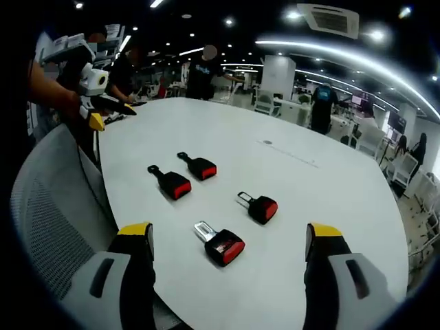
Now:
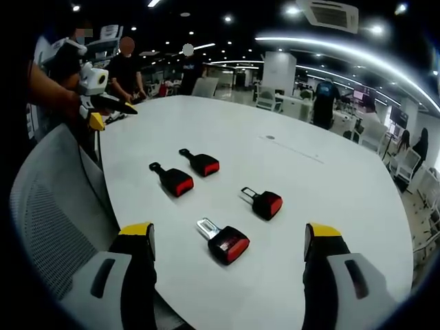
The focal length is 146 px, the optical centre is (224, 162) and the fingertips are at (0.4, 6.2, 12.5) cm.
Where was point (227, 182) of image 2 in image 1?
[224, 186]
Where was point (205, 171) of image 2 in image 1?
[202, 175]
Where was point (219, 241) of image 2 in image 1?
[215, 243]
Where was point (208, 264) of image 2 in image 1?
[205, 266]
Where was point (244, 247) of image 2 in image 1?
[239, 249]
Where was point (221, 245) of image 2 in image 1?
[217, 247]
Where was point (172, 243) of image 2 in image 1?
[169, 245]
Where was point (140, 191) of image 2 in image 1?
[138, 193]
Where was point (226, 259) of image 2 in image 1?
[222, 261]
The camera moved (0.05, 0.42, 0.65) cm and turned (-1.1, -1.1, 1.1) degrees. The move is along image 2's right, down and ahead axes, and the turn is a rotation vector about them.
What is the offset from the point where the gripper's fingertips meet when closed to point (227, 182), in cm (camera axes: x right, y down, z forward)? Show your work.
Match in image 1: (224, 186)
Lens distortion: small
Without the rotation = (224, 186) rotated by (1.1, 1.1, -1.1) degrees = (227, 183)
Parallax in y = 183 − 182 = 1 px, too small to triangulate
Estimated depth ≈ 35.4 cm
Right of the camera = (x − centre x) × depth ÷ focal length = (227 − 224) × 35.4 ÷ 146 = 0.7 cm
Down from the camera = (y − centre y) × depth ÷ focal length = (182 − 162) × 35.4 ÷ 146 = 4.8 cm
Offset = (right, down, depth) − fingertips = (0.7, 4.8, 35.4) − (0.4, 6.2, 12.5) = (0.3, -1.4, 22.9) cm
Between the fingers? no
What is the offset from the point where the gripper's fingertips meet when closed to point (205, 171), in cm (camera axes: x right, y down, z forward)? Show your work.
Match in image 1: (202, 175)
Lens distortion: small
Without the rotation = (202, 175) rotated by (1.1, 1.1, -1.1) degrees = (205, 173)
Parallax in y = 173 − 171 = 2 px, too small to triangulate
Estimated depth ≈ 35.8 cm
Right of the camera ≈ -4.8 cm
Down from the camera ≈ 2.1 cm
Offset = (right, down, depth) − fingertips = (-4.8, 2.1, 35.8) − (0.4, 6.2, 12.5) = (-5.2, -4.1, 23.3) cm
Between the fingers? no
